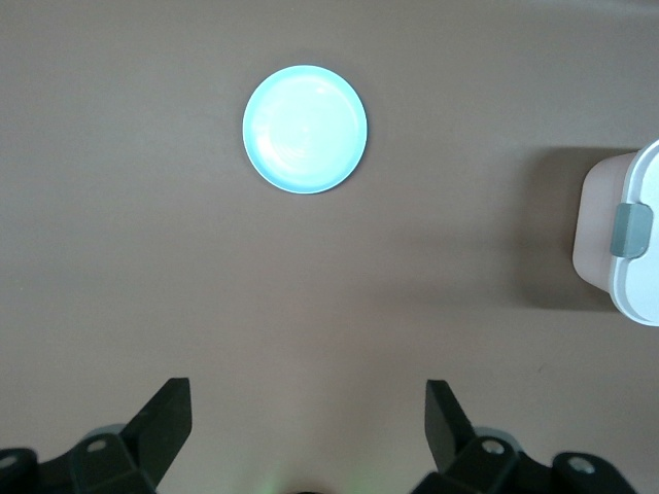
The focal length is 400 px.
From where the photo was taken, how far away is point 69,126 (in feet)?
2.019

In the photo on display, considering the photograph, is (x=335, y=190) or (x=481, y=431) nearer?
(x=335, y=190)

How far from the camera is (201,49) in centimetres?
59.2

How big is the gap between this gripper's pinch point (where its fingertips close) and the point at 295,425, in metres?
0.586

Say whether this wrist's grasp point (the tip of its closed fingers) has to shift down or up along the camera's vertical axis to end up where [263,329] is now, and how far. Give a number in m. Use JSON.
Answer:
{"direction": "down", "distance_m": 0.069}

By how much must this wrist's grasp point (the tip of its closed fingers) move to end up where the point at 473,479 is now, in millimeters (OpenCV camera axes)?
(42, -11, -75)

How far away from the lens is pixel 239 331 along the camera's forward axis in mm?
667

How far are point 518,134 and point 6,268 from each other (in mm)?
851

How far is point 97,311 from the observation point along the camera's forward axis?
0.666 m

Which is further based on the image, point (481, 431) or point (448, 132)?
point (481, 431)

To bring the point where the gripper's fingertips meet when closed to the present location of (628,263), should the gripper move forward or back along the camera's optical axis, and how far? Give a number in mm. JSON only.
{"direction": "forward", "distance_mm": 314}

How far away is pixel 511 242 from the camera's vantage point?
0.632 metres

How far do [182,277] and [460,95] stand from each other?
1.710ft

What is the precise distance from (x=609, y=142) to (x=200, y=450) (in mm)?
845

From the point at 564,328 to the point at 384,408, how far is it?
0.328 metres

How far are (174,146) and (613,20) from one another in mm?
675

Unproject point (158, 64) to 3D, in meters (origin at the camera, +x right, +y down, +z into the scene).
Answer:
(-0.264, -0.282, 0.597)

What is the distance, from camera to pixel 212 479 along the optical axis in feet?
2.352

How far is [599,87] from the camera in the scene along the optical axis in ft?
1.933

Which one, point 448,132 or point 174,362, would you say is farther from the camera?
point 174,362

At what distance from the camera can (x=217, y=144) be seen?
0.615 metres

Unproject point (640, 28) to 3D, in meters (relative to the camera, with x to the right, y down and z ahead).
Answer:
(0.445, -0.322, 0.574)

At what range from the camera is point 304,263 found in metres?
0.645

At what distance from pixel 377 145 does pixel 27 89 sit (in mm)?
544

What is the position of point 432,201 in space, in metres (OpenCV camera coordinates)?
(0.157, -0.078, 0.624)
